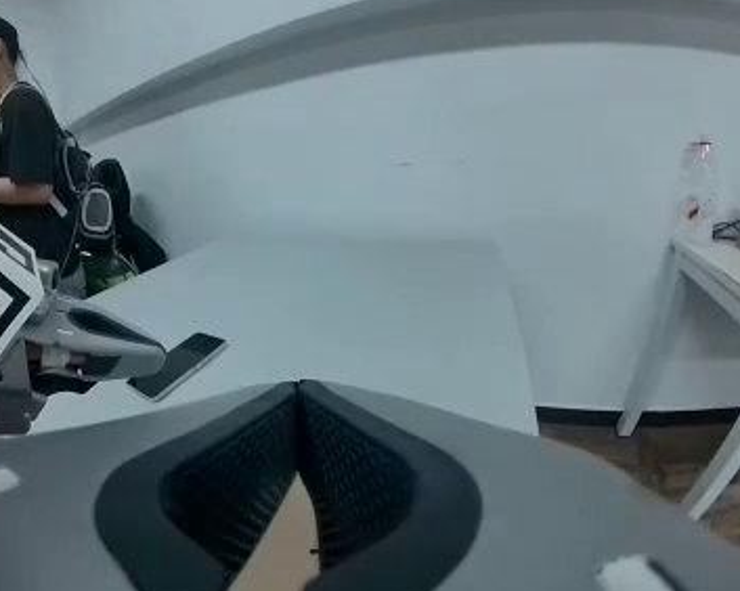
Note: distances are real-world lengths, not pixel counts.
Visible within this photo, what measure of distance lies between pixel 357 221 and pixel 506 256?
520 millimetres

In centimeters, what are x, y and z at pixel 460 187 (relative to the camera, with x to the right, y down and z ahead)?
(29.3, -33.1, 96.7)

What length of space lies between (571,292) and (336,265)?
77.4cm

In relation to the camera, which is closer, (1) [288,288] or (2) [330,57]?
(1) [288,288]

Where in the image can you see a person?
(15, 170)

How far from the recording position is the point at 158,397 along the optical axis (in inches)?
15.44

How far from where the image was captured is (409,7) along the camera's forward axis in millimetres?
710

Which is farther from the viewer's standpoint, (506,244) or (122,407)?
(506,244)

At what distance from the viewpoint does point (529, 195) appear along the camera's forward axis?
915 mm

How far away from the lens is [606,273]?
0.943m

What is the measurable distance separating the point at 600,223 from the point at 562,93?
1.314ft

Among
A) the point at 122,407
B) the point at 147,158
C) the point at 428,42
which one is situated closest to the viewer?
the point at 122,407

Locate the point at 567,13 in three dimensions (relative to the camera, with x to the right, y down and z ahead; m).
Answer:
(0.609, -0.750, 0.635)

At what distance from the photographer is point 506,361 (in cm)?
46.9

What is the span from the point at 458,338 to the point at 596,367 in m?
0.906

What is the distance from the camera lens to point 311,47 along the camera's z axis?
0.873 m

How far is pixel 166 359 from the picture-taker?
468 mm

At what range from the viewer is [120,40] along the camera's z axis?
913 mm
